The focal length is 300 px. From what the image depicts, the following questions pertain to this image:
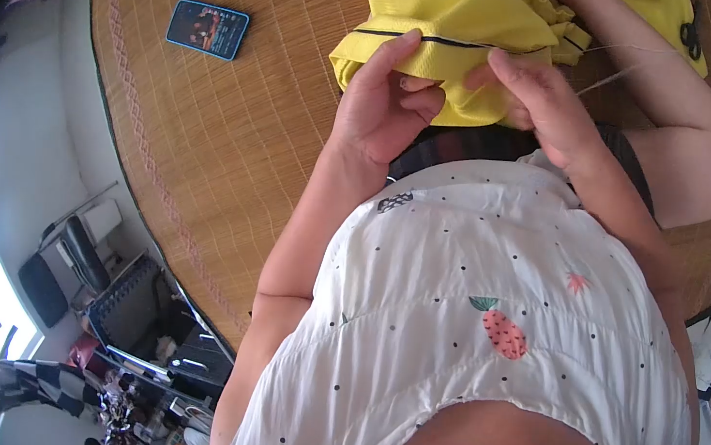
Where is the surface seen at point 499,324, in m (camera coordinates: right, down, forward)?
(0.079, 0.056, 0.146)

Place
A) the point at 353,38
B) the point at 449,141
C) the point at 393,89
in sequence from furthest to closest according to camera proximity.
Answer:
the point at 449,141 → the point at 353,38 → the point at 393,89

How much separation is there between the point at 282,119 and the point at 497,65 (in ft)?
1.184

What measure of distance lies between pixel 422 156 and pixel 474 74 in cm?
11.0

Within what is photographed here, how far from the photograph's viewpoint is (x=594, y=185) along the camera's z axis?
0.614 ft

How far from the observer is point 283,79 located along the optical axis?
41.9 cm

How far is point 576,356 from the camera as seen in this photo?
11.9 centimetres

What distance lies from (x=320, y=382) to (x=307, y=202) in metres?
0.165

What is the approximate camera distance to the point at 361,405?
0.127m

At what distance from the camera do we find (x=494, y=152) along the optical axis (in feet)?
0.891

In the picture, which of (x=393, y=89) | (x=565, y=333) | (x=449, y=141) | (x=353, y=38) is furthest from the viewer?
(x=449, y=141)

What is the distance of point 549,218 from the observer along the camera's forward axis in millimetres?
210

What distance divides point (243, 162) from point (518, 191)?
1.431 ft

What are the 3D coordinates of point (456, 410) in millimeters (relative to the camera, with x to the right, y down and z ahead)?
(46, 90, 117)

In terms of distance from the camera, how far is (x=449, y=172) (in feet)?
0.871

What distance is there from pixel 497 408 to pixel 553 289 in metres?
0.078

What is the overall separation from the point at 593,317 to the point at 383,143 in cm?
19.7

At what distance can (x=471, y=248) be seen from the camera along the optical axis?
177 mm

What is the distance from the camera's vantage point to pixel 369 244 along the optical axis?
188 mm

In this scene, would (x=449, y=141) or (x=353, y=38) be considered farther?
(x=449, y=141)

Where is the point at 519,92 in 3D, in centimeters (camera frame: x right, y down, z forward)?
(11.2, -9.5, 17.5)

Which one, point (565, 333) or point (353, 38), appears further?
point (353, 38)

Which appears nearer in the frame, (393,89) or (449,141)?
(393,89)
